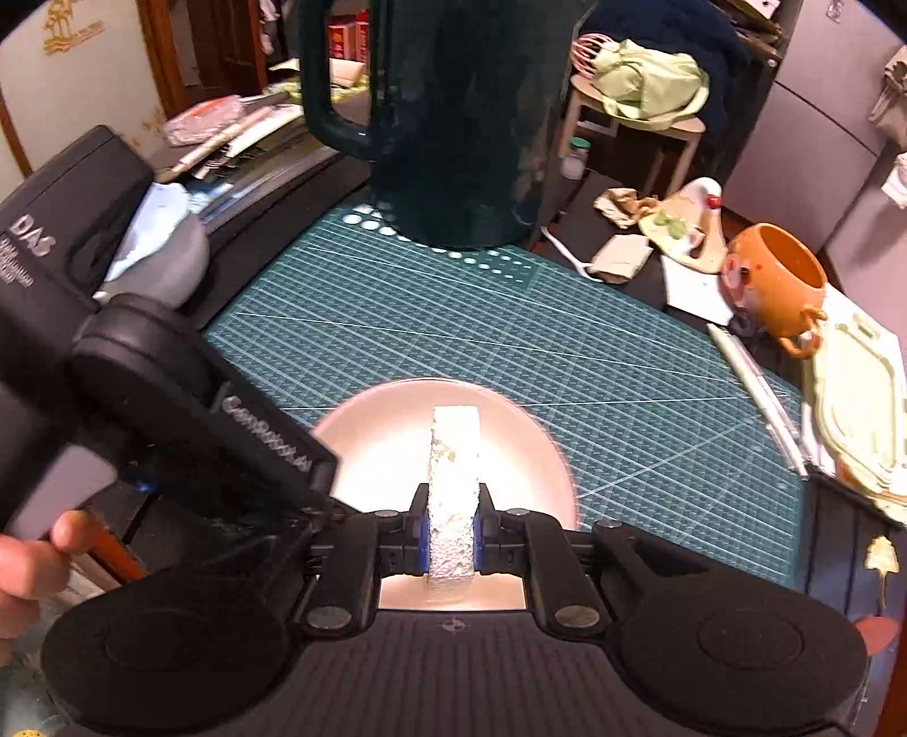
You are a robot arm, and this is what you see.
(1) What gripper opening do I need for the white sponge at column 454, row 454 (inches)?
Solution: About 0.5 inches.
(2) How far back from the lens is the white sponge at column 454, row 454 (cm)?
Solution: About 12.2 centimetres.
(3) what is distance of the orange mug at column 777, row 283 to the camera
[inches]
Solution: About 10.4 inches.
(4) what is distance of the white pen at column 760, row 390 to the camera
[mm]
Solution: About 264 millimetres.
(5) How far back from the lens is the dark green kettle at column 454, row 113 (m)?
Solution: About 0.235 metres.
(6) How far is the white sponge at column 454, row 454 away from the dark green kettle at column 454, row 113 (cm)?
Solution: About 23.4 centimetres.
